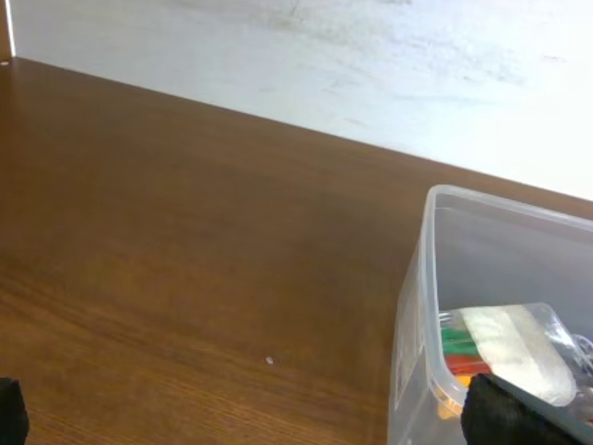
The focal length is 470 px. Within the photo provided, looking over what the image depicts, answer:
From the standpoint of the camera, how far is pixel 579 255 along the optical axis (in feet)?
1.086

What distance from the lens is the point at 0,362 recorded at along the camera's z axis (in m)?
0.260

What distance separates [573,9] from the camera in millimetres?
517

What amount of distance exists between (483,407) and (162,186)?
0.404 metres

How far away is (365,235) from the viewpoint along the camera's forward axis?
1.469ft

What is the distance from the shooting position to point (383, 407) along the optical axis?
0.961 ft

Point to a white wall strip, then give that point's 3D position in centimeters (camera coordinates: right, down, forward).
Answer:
(362, 50), at (7.8, -20.7, 57.7)

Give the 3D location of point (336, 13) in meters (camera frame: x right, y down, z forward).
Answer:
(0.046, -0.247, 0.563)

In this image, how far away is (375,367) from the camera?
1.043 ft

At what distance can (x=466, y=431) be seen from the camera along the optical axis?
99 millimetres

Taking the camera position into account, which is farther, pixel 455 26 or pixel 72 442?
pixel 455 26

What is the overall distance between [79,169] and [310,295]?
0.879ft

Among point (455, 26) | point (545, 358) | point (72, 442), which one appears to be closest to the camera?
point (72, 442)

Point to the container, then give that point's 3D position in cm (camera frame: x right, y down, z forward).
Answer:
(505, 215), at (13.9, -0.4, 32.6)

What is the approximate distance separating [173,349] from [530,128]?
496mm

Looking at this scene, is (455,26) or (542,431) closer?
(542,431)

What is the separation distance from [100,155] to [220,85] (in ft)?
0.716

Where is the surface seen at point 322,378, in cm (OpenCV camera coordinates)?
(1.6, 10.1, 30.1)

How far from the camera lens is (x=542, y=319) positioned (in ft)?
1.076
